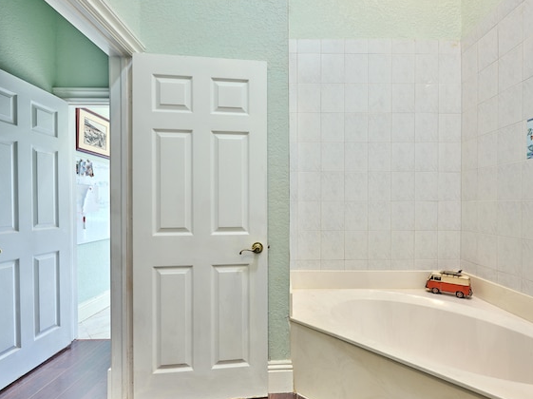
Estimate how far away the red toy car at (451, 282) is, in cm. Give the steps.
Endpoints: (425, 282), (472, 291)
Actual size: about 34.5 cm
Size in the image = sqrt((472 - 425)^2 + (291 - 282)^2) = 48 px
Focal length: about 330 px
Distance from the camera = focal length * actual size / size in the image = 330 * 34.5 / 48 = 237.2 cm
